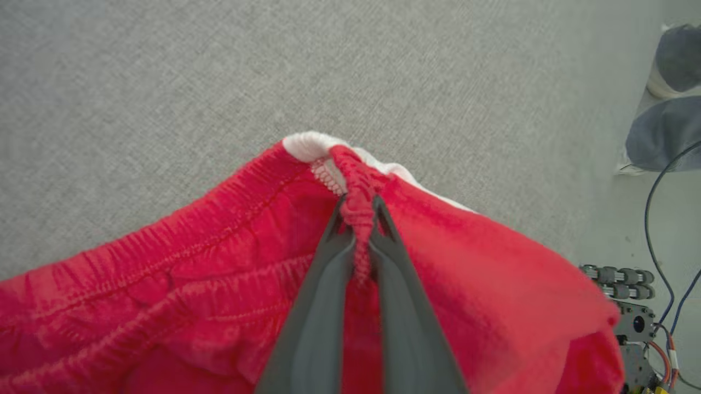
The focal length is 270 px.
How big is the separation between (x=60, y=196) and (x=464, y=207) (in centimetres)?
17.2

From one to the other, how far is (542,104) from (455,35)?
0.067 m

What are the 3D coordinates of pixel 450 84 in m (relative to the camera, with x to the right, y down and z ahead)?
(0.054, -0.055, 0.140)

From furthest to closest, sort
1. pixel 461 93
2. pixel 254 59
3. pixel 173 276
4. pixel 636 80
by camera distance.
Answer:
pixel 636 80
pixel 461 93
pixel 254 59
pixel 173 276

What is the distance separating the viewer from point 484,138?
0.141m

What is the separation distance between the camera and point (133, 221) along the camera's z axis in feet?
0.333

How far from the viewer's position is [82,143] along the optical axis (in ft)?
0.336

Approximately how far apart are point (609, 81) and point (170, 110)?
0.873ft

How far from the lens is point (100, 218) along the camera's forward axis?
0.100 metres

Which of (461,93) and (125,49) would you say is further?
(461,93)

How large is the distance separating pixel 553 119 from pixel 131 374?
0.239 metres

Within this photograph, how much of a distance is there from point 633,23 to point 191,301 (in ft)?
1.137

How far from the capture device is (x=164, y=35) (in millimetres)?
114

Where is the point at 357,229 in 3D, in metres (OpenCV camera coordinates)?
(0.003, 0.012, 0.082)

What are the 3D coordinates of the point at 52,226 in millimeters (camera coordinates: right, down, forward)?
(-114, 14, 96)

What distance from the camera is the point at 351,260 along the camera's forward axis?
0.251 feet

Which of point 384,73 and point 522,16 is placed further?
point 522,16

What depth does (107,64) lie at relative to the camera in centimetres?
10.9

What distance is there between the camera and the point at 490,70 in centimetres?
14.8

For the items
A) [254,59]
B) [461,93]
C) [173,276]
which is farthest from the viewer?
[461,93]

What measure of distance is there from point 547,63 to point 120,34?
22.8cm

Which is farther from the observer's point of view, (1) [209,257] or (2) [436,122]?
(2) [436,122]

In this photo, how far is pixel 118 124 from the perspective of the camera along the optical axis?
10.6 centimetres
